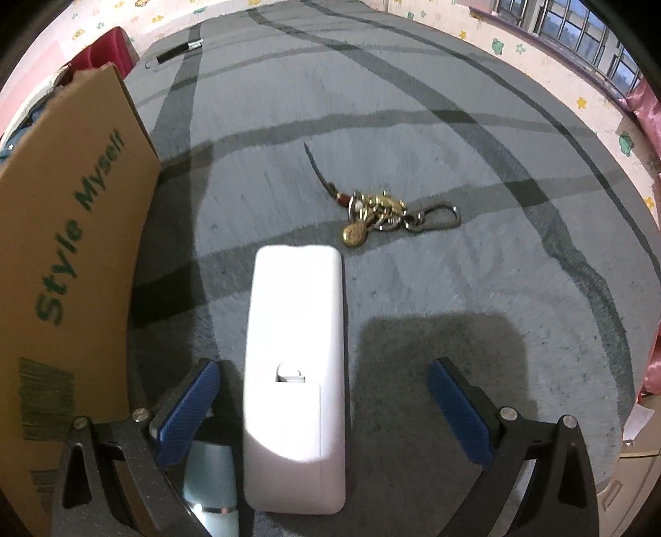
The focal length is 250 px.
> Given the pale blue tube at column 211, row 475 and point column 467, row 140, return the one closer to the camera.
pale blue tube at column 211, row 475
> Given the long white remote at column 296, row 380 and the brass keychain at column 384, row 213, return the one closer to the camera.
long white remote
> Given point column 495, row 317 and point column 496, row 175, return the one closer to the camera.
point column 495, row 317
> Given point column 358, row 360 and point column 383, row 74, return the one closer to the camera.
point column 358, row 360
> Given point column 526, row 378 and point column 355, row 74, return the one closer to the camera.
point column 526, row 378
